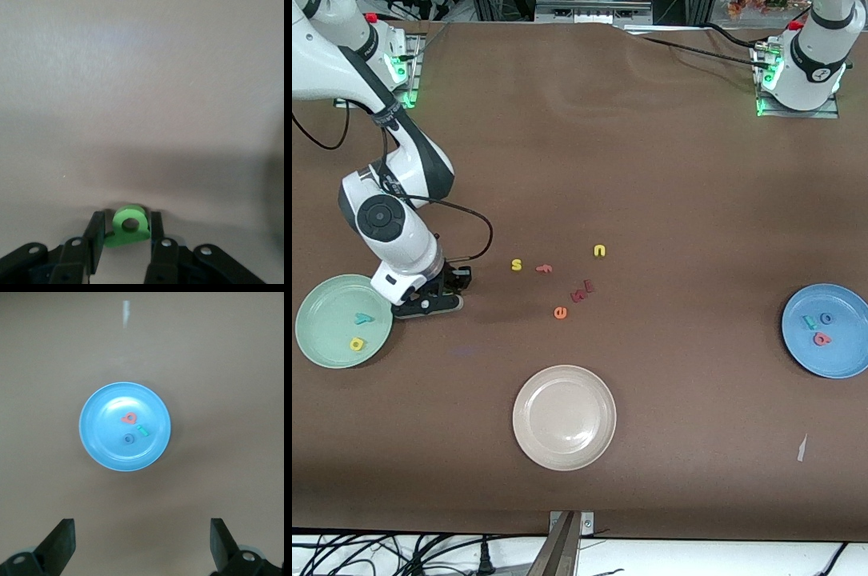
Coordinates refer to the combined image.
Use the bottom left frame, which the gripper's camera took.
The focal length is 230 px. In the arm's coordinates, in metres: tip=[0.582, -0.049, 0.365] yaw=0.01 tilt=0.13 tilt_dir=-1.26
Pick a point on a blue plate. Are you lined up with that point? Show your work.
Blue plate: pixel (100, 447)
Spot straight below the gripper: (147, 430)
Error right in the image ≈ -0.106 m
Error up in the image ≈ -0.036 m
Image right, in the arm's axes = (cos(yaw), sin(yaw)) = (cos(0.01), sin(0.01)) = (1.000, 0.010)
Image up, in the arm's axes = (-sin(yaw), cos(yaw)) = (-0.010, 1.000)
Move = error right · image right + error up · image up = -0.106 · (1.000, 0.010) + (-0.036) · (-0.010, 1.000) = (-0.106, -0.037) m
Target = tip + move = (0.582, -0.049) + (-0.106, -0.037) = (0.476, -0.086) m
Length of the move = √((-0.106)² + (-0.037)²) = 0.112 m
Lined up (within 0.02 m)? 0.112 ≥ 0.02, so no
